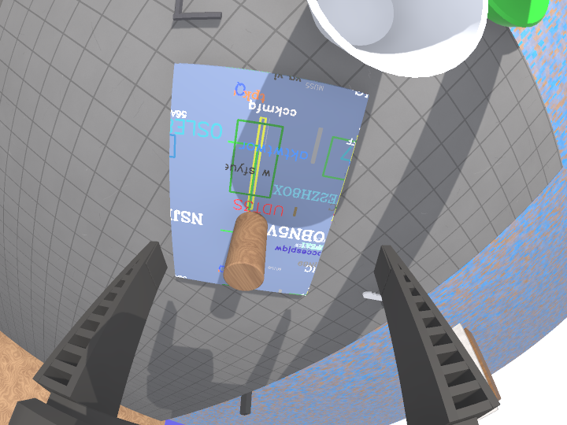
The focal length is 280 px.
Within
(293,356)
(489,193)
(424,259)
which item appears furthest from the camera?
(293,356)

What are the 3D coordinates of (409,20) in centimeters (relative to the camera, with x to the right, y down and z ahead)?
(7.0, -10.7, 11.6)

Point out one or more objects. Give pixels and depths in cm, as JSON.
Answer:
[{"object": "book", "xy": [257, 168], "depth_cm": 18.0}, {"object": "cylinder", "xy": [246, 253], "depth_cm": 15.7}]

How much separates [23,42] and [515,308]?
308.0 centimetres

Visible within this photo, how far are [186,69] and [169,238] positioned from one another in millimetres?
138

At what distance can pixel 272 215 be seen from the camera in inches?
7.82

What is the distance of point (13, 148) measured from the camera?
169 mm

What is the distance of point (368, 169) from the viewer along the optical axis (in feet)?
0.623

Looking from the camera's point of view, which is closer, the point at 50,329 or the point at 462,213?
the point at 462,213

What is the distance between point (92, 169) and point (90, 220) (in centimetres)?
5.5

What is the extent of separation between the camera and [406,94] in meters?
0.160

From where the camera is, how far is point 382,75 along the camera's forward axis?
155 mm

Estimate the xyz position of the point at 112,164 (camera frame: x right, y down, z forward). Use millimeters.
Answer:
(-133, -38, 184)

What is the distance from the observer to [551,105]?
901mm

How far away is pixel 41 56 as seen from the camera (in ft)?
0.433

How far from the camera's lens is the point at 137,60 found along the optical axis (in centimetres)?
14.6

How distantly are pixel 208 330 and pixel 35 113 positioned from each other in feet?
0.937

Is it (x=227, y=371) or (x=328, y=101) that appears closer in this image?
(x=328, y=101)
